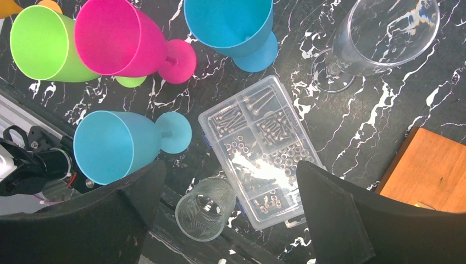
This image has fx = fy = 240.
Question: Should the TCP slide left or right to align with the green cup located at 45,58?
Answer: left

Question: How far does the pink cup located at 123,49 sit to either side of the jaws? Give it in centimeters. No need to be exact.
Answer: left 14 centimeters

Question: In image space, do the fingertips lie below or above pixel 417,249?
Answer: above

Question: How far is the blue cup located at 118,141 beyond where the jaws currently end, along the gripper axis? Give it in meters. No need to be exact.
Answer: approximately 0.12 meters

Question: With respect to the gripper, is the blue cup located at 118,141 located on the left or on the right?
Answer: left

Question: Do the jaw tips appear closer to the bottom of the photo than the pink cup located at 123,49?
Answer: yes

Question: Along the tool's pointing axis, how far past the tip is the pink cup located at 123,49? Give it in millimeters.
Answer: approximately 212 millimeters

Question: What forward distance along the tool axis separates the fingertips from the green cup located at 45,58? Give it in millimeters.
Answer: approximately 191 millimeters

